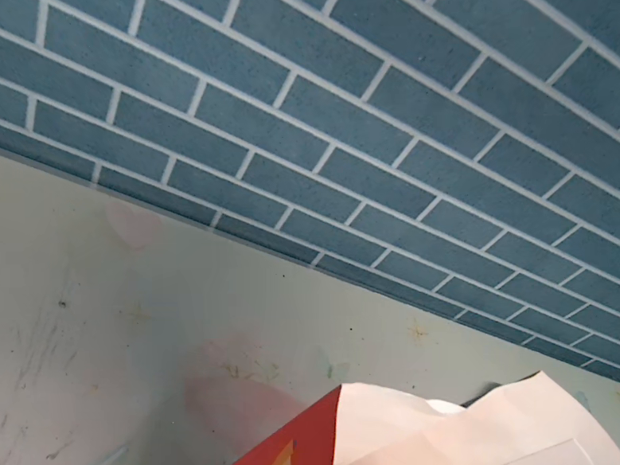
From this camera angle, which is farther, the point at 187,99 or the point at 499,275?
the point at 499,275

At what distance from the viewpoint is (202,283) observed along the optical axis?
53.0cm

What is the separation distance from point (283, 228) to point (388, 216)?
11.3 centimetres

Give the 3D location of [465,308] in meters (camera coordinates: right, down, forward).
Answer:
(0.200, 0.098, 0.698)

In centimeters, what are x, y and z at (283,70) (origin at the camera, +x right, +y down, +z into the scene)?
(-2.4, -11.8, 47.8)

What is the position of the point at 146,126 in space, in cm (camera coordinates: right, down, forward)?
(-14.9, -8.3, 50.4)

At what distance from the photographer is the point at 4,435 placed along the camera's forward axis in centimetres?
35.1

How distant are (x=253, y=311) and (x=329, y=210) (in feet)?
0.419

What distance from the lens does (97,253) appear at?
489 millimetres

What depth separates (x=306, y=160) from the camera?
1.755ft

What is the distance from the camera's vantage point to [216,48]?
464mm

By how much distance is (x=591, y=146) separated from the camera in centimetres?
53.8

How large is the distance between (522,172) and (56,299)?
0.447m

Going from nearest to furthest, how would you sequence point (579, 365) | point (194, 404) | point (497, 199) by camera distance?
point (194, 404)
point (497, 199)
point (579, 365)

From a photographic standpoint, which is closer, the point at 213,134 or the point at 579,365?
the point at 213,134

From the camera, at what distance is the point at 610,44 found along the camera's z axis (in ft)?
1.561

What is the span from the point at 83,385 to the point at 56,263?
0.111 metres

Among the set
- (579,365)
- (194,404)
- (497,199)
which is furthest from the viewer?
(579,365)

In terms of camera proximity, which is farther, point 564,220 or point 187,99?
point 564,220

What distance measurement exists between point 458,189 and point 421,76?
0.127 meters

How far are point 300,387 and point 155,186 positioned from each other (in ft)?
0.772

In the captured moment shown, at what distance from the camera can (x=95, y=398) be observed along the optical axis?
0.400m

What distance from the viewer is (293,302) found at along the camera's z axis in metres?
0.579
